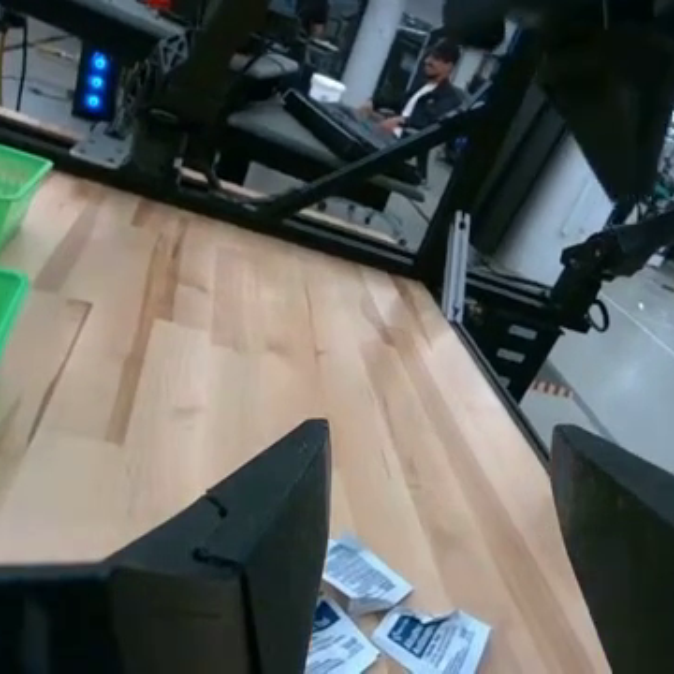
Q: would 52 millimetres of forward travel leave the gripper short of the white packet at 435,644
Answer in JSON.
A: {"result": true}
